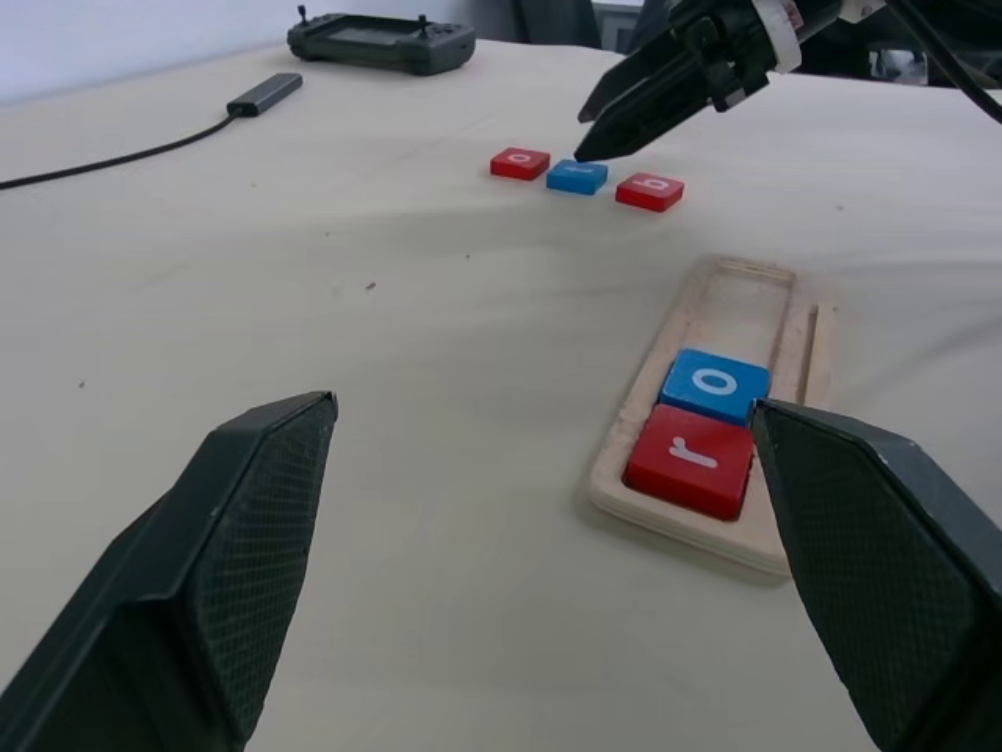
### If you swept your eyes up from the bottom edge of the picture, which of the red block @ (691,461) or the blue block @ (572,176) would you come to first?
the red block

### Which side edge of the frame is the red block @ (691,461) closest to: right or left?
right

### A crop window starts centred on the image; to bring it closer to the red block @ (691,461), should it slide left or right?
right

